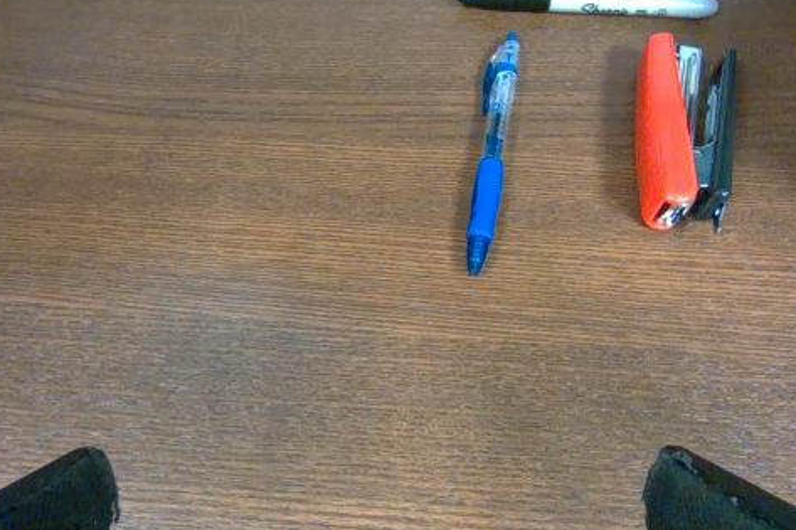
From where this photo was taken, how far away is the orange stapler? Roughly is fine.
approx. 23 cm
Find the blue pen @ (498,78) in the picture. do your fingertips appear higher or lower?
lower
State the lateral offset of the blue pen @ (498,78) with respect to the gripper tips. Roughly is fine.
right: 6 cm
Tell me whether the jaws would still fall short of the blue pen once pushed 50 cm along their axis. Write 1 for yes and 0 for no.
0
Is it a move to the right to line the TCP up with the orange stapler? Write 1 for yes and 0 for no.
1
